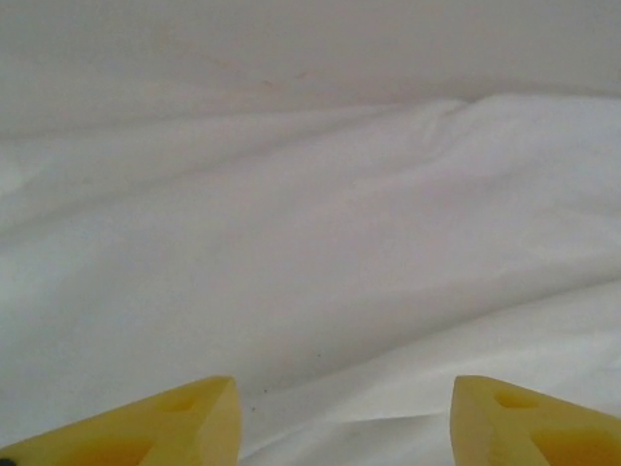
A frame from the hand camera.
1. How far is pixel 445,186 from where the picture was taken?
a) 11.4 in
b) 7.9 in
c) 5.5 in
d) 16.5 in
b) 7.9 in
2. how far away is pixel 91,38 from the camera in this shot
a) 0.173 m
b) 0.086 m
a) 0.173 m
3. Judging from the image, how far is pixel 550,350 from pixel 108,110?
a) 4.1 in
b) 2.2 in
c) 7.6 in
c) 7.6 in
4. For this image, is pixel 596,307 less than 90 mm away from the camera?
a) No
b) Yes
a) No
